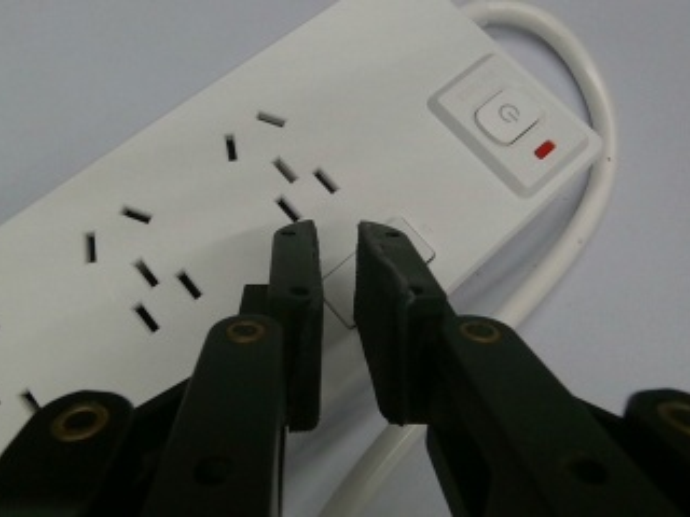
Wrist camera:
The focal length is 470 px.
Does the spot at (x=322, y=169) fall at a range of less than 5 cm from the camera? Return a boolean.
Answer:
false
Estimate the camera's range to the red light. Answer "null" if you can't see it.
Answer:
13.1 cm
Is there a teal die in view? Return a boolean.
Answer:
false
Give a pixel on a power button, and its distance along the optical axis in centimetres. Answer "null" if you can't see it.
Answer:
(x=507, y=113), 13.1 cm
